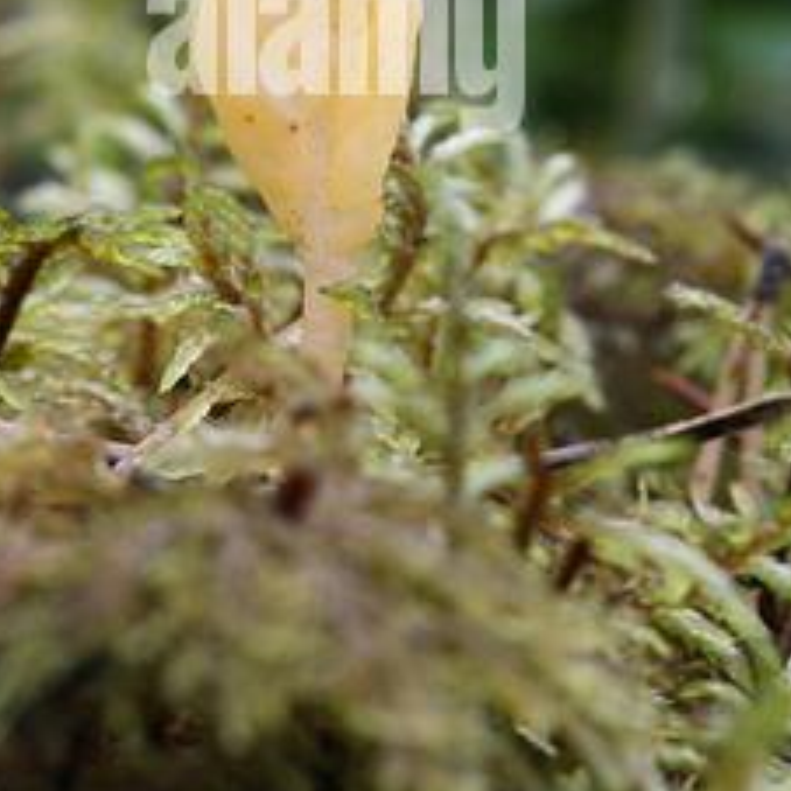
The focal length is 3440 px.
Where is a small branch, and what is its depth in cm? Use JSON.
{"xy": [687, 428], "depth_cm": 28.4}
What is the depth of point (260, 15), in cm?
28.2
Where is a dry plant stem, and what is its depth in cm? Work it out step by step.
Location: (719, 407)
Opposite edges: (698, 505), (754, 313)
Apparent size = sqrt((754 - 698)^2 + (505 - 313)^2) = 200 px
Actual size: about 1.8 cm
Distance = focal length * actual size / apparent size = 3440 * 1.8 / 200 = 31.0 cm
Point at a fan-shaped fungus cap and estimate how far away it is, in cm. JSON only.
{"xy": [316, 75], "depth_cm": 28.0}
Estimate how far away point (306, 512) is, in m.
0.244
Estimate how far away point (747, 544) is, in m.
0.286
